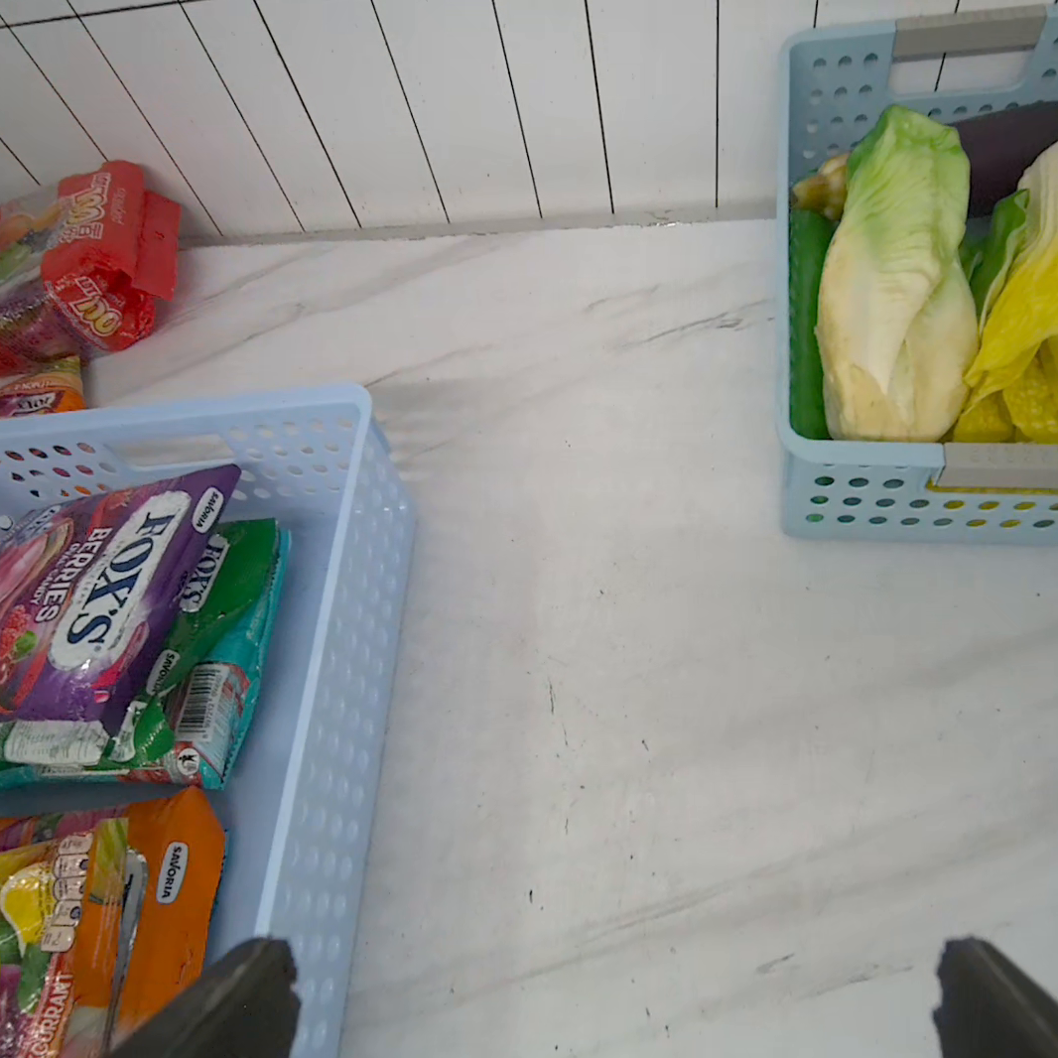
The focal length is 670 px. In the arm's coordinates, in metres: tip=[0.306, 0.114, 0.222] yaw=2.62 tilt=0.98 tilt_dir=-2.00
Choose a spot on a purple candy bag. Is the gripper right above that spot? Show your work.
Purple candy bag: at (48, 642)
Going straight down, the gripper lands at: (678, 991)
Offset right in the image ≈ -0.277 m
Offset up in the image ≈ 0.125 m
Image right, in the arm's axes = (cos(yaw), sin(yaw)) = (cos(2.62), sin(2.62)) = (-0.867, 0.498)
Image up, in the arm's axes = (-sin(yaw), cos(yaw)) = (-0.498, -0.867)
Move = offset right * image right + offset up * image up = -0.277 * (-0.867, 0.498) + 0.125 * (-0.498, -0.867) = (0.178, -0.246) m
Target = tip + move = (0.306, 0.114) + (0.178, -0.246) = (0.484, -0.132) m
Length of the move = sqrt(0.178^2 + (-0.246)^2) = 0.304 m
Lined up (within 0.02 m)? 0.304 >= 0.02, so no
